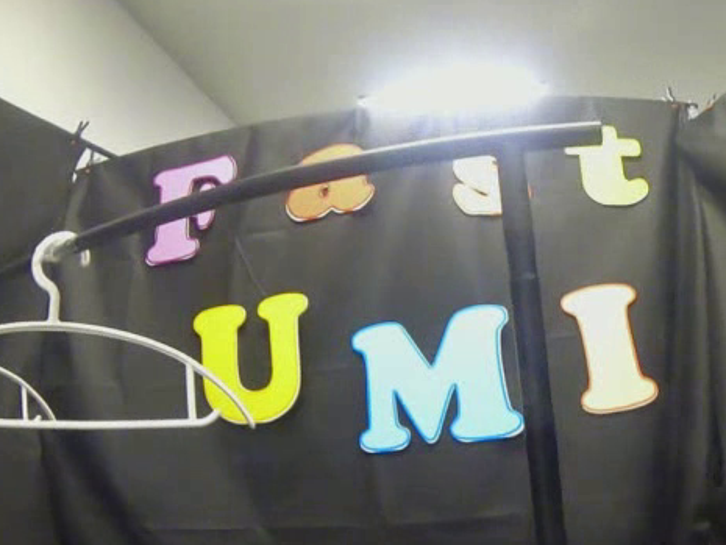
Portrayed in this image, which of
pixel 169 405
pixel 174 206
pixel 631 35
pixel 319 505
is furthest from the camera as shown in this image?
pixel 631 35

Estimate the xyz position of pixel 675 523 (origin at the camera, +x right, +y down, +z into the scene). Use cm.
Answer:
(57.2, 54.7, 70.6)

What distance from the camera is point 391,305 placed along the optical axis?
3.577ft

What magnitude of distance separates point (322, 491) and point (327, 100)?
298.6 cm

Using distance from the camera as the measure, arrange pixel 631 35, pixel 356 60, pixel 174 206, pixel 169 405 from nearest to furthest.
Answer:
1. pixel 174 206
2. pixel 169 405
3. pixel 631 35
4. pixel 356 60

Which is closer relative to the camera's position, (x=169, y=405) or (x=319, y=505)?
(x=319, y=505)

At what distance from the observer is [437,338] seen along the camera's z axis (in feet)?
3.367

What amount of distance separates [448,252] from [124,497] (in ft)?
3.249

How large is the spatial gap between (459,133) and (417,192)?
0.956 ft

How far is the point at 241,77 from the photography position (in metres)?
3.024

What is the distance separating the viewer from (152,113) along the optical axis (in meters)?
2.624

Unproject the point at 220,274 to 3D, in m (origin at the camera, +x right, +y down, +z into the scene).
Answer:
(-0.364, -0.007, 1.241)

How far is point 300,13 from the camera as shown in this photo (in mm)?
2464

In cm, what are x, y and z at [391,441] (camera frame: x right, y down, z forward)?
(4.4, 37.5, 94.6)

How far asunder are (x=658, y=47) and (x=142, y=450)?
128.87 inches

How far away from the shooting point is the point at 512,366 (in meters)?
0.949

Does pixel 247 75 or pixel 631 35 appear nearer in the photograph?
pixel 631 35

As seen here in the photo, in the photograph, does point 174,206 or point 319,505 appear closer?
point 174,206

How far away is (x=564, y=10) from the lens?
7.474 feet

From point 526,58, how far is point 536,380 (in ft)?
9.990

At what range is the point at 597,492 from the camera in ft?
2.556

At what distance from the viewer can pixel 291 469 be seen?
959 mm

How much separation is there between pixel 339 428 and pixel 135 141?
229.0 centimetres
